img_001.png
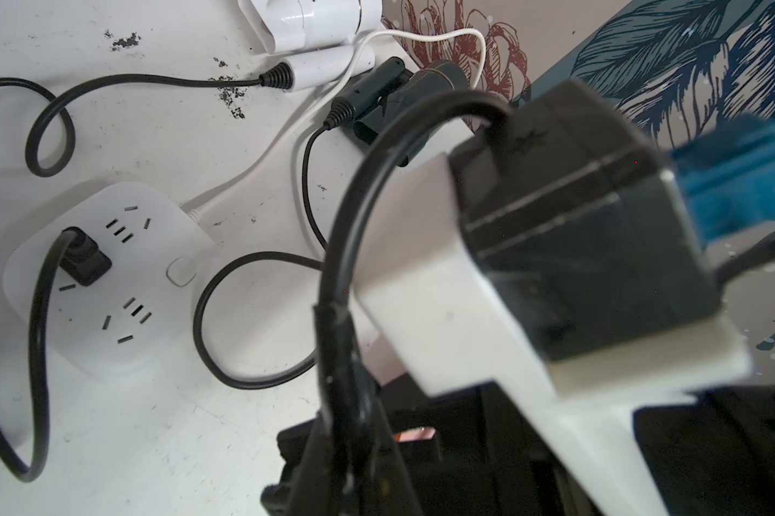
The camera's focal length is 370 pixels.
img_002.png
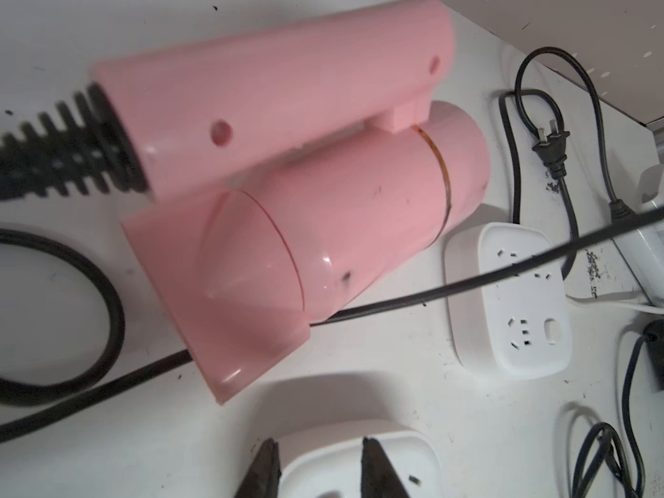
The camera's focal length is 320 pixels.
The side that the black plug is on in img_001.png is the left.
